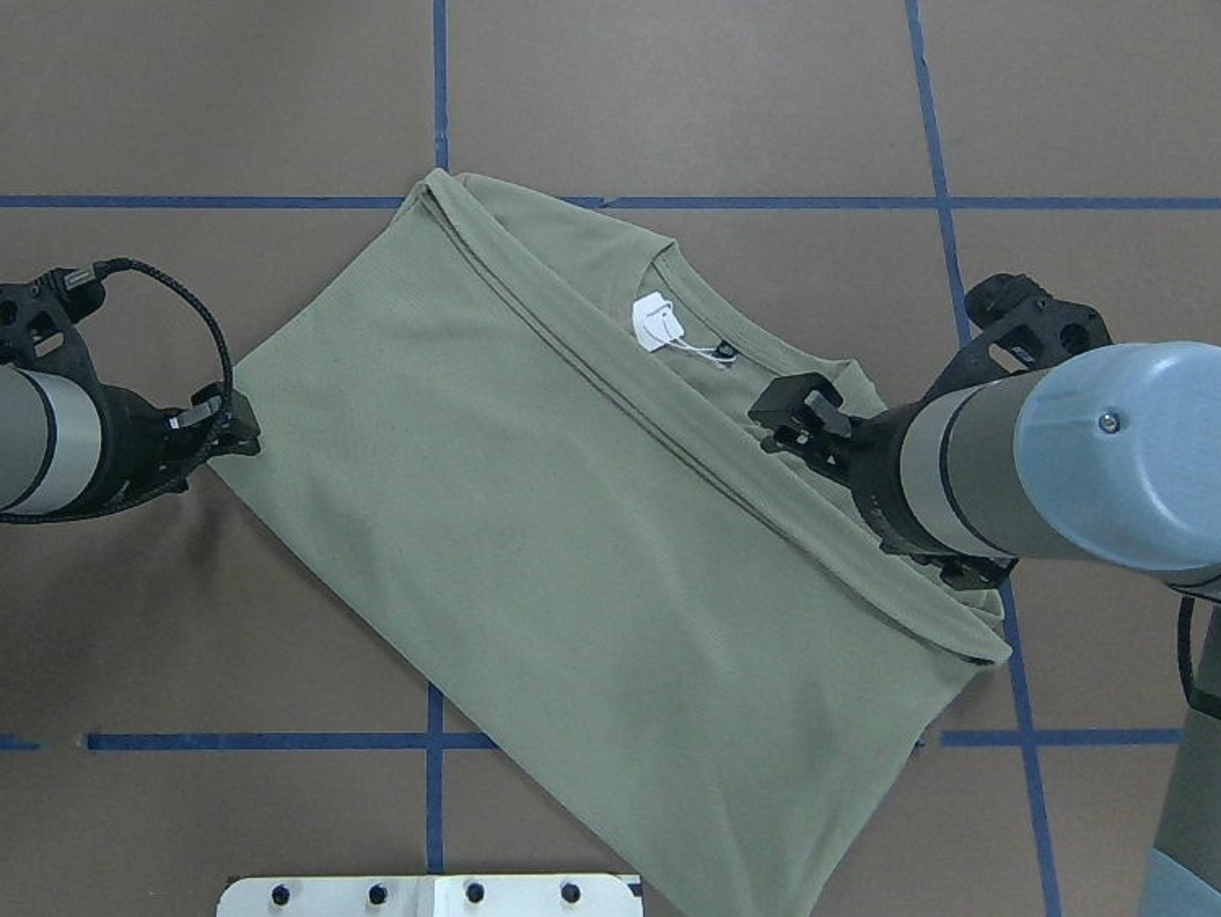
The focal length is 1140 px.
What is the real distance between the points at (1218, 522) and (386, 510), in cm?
52.8
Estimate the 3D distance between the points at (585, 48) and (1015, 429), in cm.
60.7
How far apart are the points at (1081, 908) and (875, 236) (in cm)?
47.8
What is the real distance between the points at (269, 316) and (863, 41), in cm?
54.6
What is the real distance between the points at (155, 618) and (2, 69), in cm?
47.1
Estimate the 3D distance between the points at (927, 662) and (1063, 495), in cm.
41.9
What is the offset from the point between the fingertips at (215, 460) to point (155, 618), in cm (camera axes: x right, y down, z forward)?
-4.0, 10.9, -0.6
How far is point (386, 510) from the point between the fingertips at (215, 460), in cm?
12.4
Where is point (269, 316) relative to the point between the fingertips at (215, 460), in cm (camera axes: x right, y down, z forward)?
2.5, -10.1, 7.1
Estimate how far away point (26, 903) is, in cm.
71.7
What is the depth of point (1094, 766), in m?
0.759
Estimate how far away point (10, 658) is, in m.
0.769
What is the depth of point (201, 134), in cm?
92.4
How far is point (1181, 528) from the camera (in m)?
0.364
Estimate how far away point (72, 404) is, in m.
0.593
